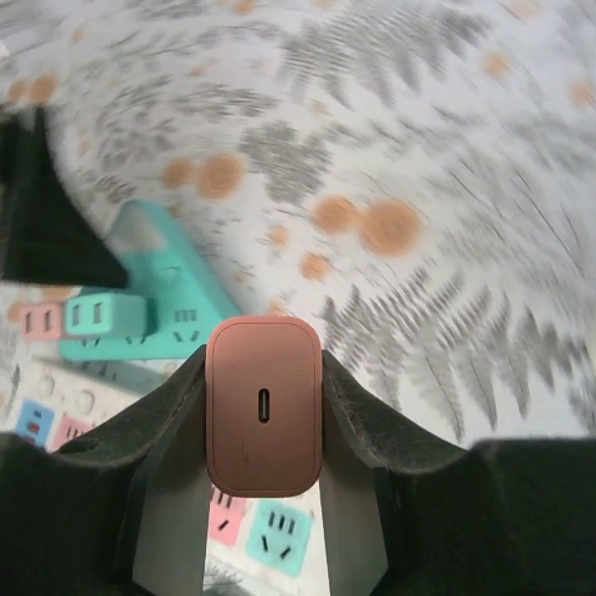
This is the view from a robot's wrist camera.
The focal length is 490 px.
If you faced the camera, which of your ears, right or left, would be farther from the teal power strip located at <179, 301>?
left
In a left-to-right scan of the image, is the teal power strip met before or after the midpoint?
before
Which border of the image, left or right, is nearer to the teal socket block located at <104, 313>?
left
